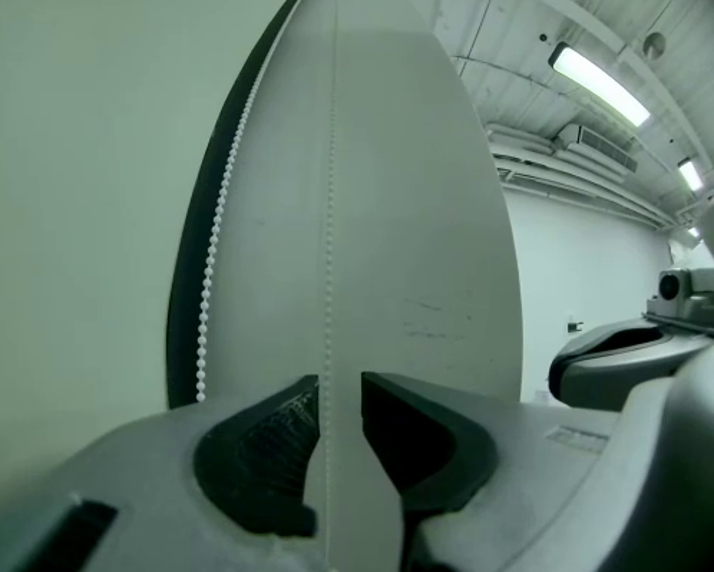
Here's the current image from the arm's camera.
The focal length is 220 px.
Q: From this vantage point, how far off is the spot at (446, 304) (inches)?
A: It's 5.2 in away.
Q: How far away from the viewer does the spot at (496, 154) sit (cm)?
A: 146.7 cm, roughly.
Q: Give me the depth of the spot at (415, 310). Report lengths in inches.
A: Close to 5.2 in.
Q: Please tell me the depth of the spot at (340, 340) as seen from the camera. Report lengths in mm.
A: Depth: 135 mm.
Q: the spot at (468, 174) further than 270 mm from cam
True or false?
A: False.
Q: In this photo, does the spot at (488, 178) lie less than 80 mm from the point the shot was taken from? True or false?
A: False.
